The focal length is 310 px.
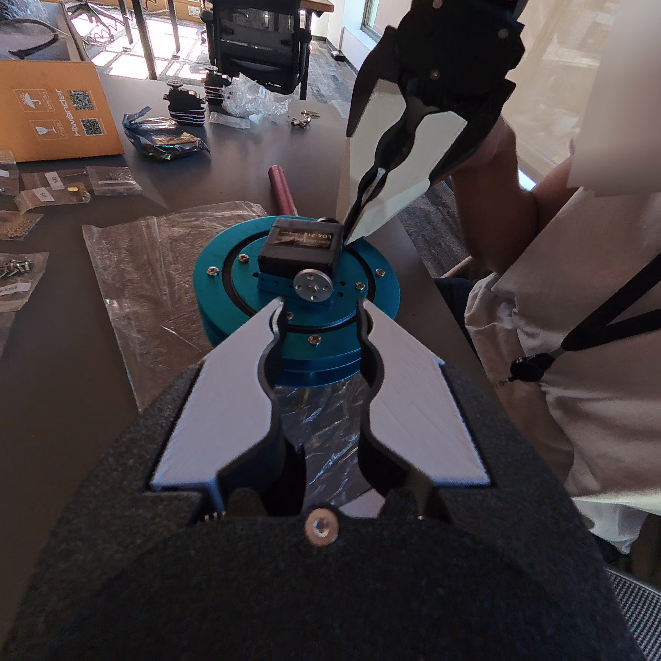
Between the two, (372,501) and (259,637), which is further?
(372,501)

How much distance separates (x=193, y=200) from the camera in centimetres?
33.5

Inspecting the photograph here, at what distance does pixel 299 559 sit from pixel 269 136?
55.5cm

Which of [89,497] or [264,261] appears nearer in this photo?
[89,497]

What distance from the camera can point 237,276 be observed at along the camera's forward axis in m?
0.169

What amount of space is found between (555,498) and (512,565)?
2.1 centimetres

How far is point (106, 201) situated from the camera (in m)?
0.308

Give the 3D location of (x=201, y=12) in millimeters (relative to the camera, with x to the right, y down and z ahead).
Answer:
(-732, -1798, 1698)

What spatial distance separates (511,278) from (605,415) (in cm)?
20.8

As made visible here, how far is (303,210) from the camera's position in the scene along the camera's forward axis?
0.363 meters

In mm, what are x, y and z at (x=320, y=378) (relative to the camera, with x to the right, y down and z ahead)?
(-6, 25, 163)

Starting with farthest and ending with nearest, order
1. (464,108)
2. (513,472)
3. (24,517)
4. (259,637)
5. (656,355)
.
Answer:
(656,355) > (464,108) > (24,517) > (513,472) > (259,637)

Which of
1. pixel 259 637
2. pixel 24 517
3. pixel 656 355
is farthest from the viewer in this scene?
pixel 656 355

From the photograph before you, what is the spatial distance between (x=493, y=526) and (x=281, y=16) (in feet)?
7.968

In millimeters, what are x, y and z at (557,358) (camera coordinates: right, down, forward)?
(252, 30, 346)

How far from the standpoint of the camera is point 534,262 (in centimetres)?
39.6

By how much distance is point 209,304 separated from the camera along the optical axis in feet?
0.508

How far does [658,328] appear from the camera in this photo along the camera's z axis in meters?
0.257

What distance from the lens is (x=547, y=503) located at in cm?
6.0

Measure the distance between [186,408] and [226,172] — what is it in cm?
38.9

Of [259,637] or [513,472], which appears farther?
[513,472]

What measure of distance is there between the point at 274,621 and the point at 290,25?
244.7 centimetres

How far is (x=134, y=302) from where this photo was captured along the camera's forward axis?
237mm
